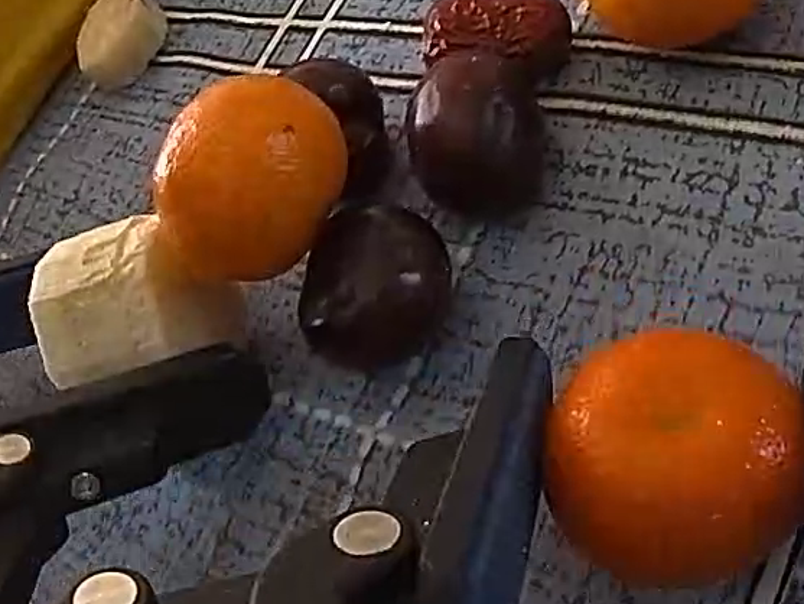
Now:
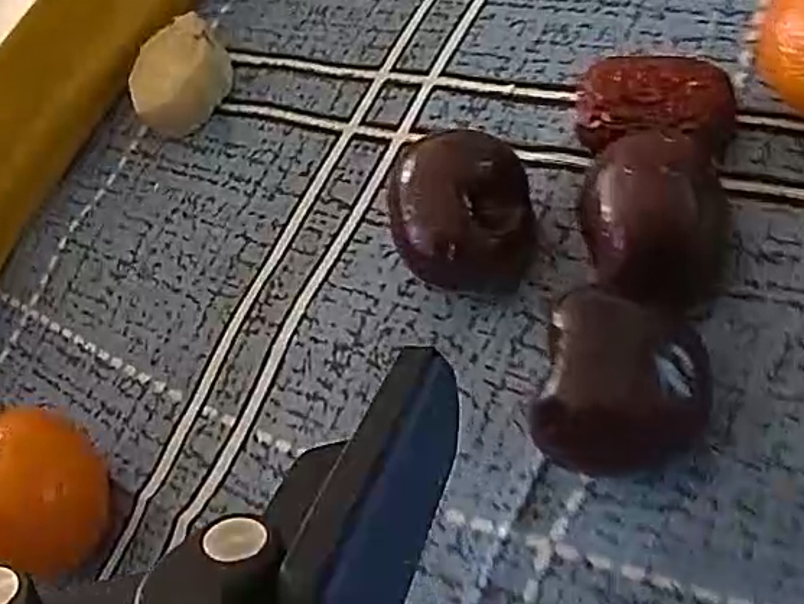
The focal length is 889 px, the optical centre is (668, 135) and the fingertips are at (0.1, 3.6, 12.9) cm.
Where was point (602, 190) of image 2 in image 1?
[418, 111]
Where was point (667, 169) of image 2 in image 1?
[469, 89]
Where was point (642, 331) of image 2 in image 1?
[392, 239]
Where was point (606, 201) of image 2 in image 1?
[418, 121]
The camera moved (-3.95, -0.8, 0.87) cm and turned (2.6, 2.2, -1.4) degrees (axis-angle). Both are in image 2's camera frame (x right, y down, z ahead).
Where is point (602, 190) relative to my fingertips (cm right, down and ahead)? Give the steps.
In image 1: (418, 111)
Lens distortion: small
Without the rotation = (418, 111) rotated by (-2.6, -2.2, 1.4) degrees = (381, 145)
Disparity in x = 381 − 602 = -221 px
Pixels from centre = 381 − 668 = -287 px
Depth = (focal length × move right − pixels from centre × move ahead) ÷ disparity = (889 × (-3.95) − (-287) × 0.87) ÷ (-221) = (-3511.55 − (-249.69)) ÷ (-221) = -3261.86 ÷ (-221) = 14.8 cm
Right of the camera = (x − centre x) × depth ÷ focal length = (602 − 668) × 14.8 ÷ 889 = -1.1 cm
Down from the camera = (y − centre y) × depth ÷ focal length = (190 − 135) × 14.8 ÷ 889 = 0.9 cm
Offset = (right, down, depth) − fingertips = (-1.1, 0.9, 14.8) − (0.1, 3.6, 12.9) = (-1.2, -2.7, 1.9) cm
Between the fingers? no
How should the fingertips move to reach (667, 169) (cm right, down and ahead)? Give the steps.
In image 1: (469, 89)
Lens distortion: small
Without the rotation = (469, 89) rotated by (-2.6, -2.2, 1.4) degrees = (434, 124)
Disparity in x = 434 − 667 = -233 px
Pixels from centre = 434 − 668 = -234 px
Depth = (focal length × move right − pixels from centre × move ahead) ÷ disparity = (889 × (-3.95) − (-234) × 0.87) ÷ (-233) = (-3511.55 − (-203.58)) ÷ (-233) = -3307.97 ÷ (-233) = 14.2 cm
Right of the camera = (x − centre x) × depth ÷ focal length = (667 − 668) × 14.2 ÷ 889 = 0.0 cm
Down from the camera = (y − centre y) × depth ÷ focal length = (169 − 135) × 14.2 ÷ 889 = 0.5 cm
Offset = (right, down, depth) − fingertips = (0.0, 0.5, 14.2) − (0.1, 3.6, 12.9) = (-0.1, -3.1, 1.3) cm
Between the fingers? no
